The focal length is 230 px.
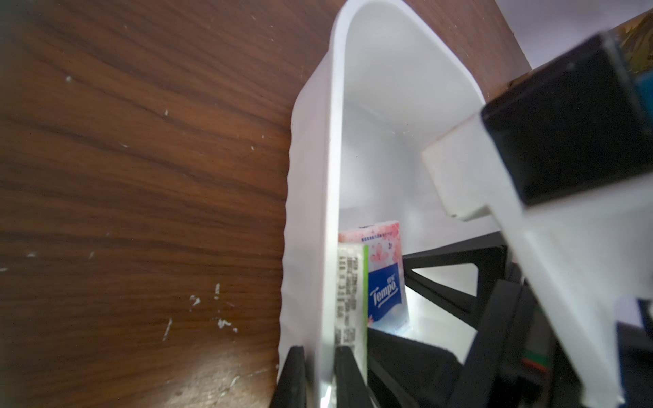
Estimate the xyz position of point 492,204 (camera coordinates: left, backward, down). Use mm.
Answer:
(-47, -66, -4)

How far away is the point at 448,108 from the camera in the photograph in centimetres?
18.2

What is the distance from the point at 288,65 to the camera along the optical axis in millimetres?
150

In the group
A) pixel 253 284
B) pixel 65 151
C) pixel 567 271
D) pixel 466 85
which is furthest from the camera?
pixel 466 85

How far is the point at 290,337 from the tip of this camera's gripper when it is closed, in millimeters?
33

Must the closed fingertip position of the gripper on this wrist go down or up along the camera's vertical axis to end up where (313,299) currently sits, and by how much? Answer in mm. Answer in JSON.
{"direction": "up", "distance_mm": 20}

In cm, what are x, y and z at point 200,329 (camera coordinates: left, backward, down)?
(6.3, -11.4, 5.1)

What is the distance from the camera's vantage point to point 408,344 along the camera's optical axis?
0.312 feet

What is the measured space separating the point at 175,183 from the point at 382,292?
131 mm

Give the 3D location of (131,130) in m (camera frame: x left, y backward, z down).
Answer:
(0.087, -0.102, -0.038)

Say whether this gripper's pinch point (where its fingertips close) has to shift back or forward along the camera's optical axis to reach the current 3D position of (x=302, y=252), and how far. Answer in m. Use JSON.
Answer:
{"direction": "forward", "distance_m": 0.018}

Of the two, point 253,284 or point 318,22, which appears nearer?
point 253,284

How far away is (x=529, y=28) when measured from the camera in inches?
16.96

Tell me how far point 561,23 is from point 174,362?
0.717 metres

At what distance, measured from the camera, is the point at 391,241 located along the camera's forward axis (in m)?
0.161

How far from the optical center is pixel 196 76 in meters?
0.119

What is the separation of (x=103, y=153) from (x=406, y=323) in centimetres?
19.2

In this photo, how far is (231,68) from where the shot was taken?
129 mm

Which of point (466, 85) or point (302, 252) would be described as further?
point (466, 85)

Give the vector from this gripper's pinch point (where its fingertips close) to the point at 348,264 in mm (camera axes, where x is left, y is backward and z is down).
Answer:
(-10, -13, -30)

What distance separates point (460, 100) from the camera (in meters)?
0.174

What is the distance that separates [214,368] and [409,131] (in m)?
0.218

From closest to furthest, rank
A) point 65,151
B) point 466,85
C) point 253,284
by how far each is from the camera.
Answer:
point 65,151, point 253,284, point 466,85

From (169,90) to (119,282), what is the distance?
8.6cm

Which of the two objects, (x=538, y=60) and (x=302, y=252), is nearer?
(x=302, y=252)

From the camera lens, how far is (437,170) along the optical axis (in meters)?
0.076

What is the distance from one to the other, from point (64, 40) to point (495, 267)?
225 mm
